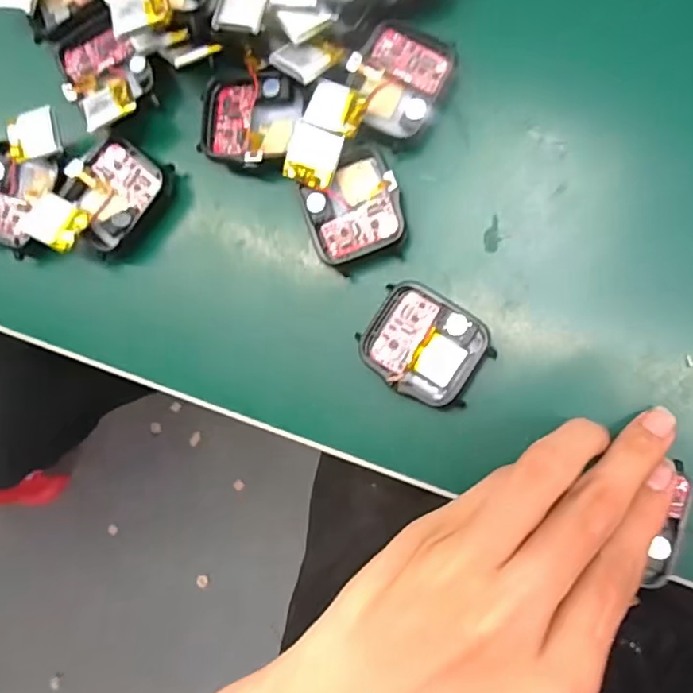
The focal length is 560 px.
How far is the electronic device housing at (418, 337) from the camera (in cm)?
21.5
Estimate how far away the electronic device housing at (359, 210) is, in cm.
22.3
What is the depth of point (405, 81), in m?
0.220
